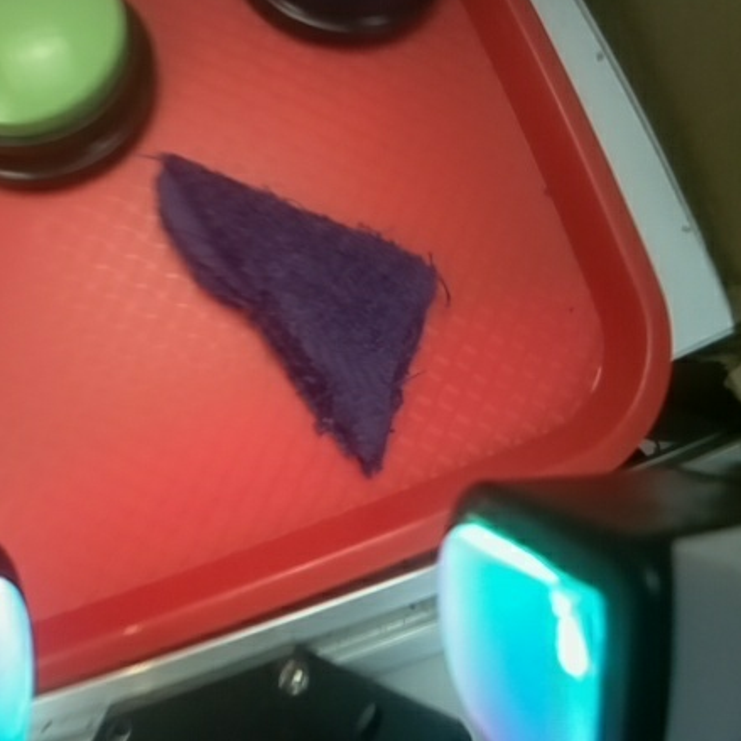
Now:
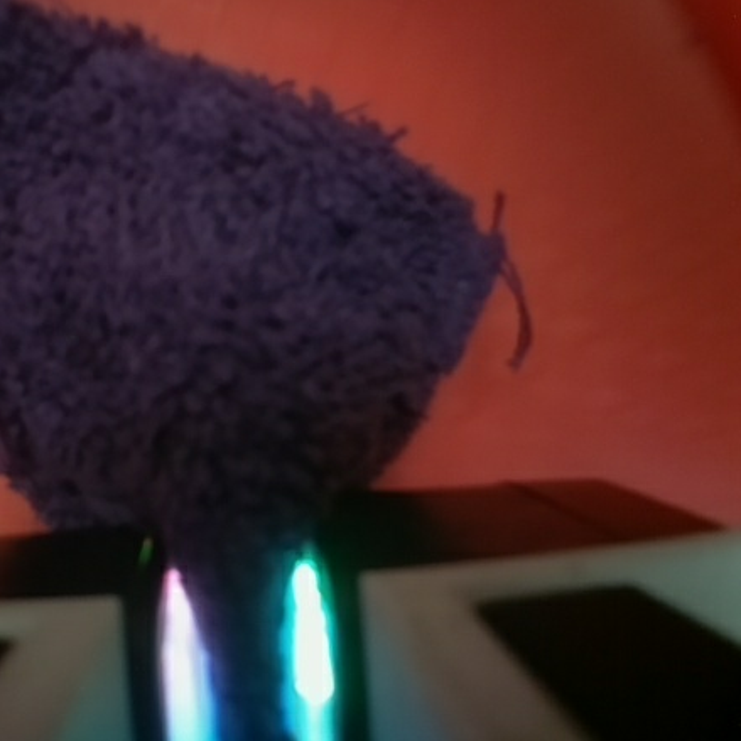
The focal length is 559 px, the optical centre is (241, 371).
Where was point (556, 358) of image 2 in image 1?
[465, 305]
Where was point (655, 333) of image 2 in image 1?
[511, 303]
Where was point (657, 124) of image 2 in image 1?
[528, 218]
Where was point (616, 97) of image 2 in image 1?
[511, 206]
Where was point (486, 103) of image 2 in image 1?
[453, 203]
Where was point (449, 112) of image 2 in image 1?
[437, 205]
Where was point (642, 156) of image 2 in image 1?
[518, 231]
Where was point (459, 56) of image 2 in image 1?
[446, 183]
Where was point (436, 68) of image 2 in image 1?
[435, 187]
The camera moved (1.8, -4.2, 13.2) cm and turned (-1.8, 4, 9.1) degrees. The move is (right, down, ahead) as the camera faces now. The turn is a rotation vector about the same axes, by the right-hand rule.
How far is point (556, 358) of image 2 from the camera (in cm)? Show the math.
Match in image 1: (465, 305)
Lens distortion: too large to triangulate
Depth ≈ 8.1 cm
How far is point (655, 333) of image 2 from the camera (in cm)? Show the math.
Match in image 1: (511, 303)
Lens distortion: too large to triangulate
Depth ≈ 8.2 cm
